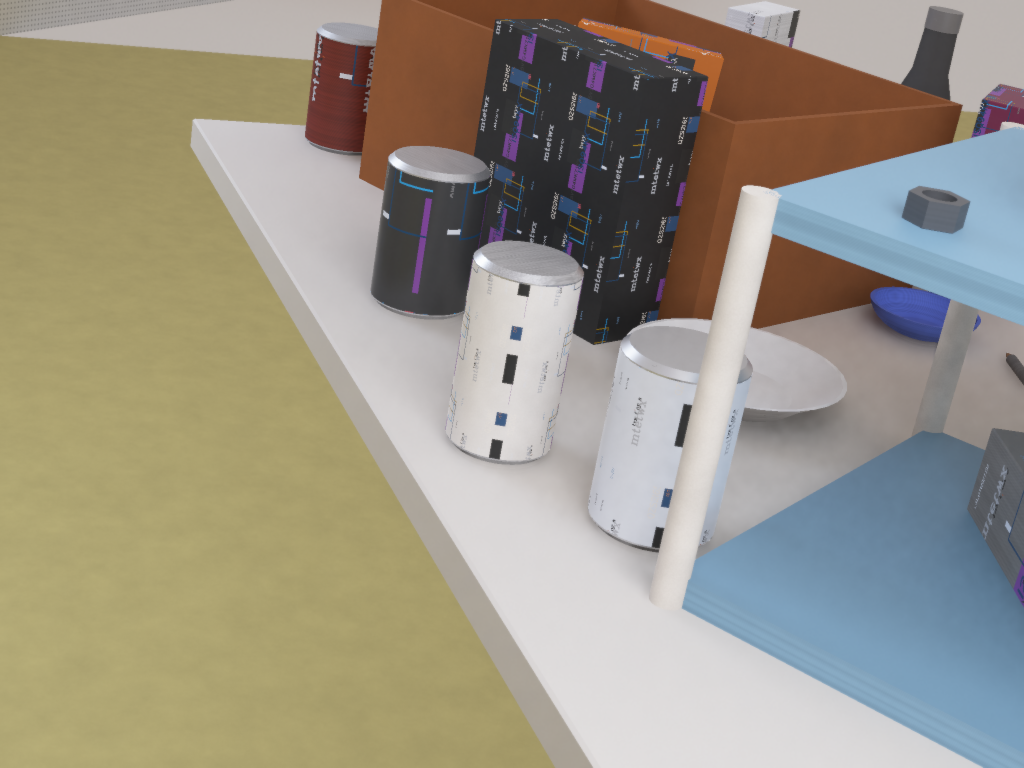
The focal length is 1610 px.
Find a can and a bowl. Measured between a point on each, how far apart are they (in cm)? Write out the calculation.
Can: at (513, 351), depth: about 93.6 cm
Bowl: at (912, 311), depth: about 134.3 cm
Offset across the image: about 33.5 cm
Depth offset = 134.3 - 93.6 = 40.7 cm
Distance = sqrt(offset across the image^2 + depth offset^2) = sqrt(33.5^2 + 40.7^2) = 52.7 cm
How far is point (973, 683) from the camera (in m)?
0.79
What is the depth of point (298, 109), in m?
5.24
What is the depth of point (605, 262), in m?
1.15
